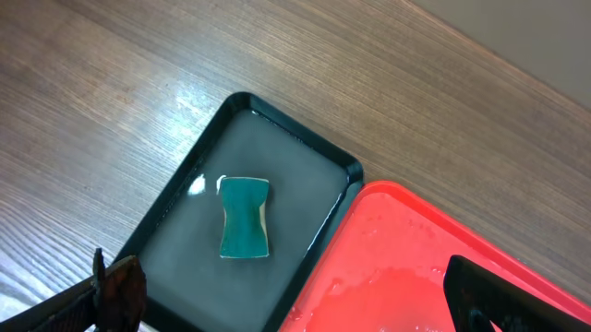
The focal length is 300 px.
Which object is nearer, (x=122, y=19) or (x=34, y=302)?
(x=34, y=302)

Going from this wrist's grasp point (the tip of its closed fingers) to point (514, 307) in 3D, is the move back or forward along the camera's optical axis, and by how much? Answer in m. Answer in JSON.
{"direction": "back", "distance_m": 0.029}

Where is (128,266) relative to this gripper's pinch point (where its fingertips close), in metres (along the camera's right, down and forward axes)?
(-0.048, -0.005, -0.008)

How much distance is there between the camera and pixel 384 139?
404mm

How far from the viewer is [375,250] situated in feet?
1.23

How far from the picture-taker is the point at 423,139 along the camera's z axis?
409 mm

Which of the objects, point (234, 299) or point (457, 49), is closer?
point (234, 299)

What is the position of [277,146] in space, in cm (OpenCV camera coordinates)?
(-2.4, -2.6, 38.3)

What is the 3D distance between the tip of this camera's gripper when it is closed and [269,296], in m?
0.29

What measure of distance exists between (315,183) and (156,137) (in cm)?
20.7

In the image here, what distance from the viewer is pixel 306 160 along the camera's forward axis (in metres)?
0.38

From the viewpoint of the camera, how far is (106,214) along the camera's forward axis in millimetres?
352

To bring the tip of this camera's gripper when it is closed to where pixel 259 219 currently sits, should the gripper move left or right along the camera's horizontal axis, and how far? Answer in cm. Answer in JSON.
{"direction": "left", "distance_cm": 4.1}

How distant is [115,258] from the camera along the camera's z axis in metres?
0.32

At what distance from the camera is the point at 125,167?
363mm

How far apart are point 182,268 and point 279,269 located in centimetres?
11.4

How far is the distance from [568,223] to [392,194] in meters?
0.26

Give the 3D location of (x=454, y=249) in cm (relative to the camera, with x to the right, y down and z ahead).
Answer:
(20.2, 10.6, 38.0)

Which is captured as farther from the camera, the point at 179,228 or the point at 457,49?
the point at 457,49

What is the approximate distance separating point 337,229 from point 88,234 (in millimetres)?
295

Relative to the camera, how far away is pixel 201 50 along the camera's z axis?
0.40 m

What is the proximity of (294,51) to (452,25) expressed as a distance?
0.23 meters

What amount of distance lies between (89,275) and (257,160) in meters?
0.23

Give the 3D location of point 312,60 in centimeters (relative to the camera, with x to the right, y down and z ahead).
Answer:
(2.3, -14.7, 41.3)

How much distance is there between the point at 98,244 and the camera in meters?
0.35
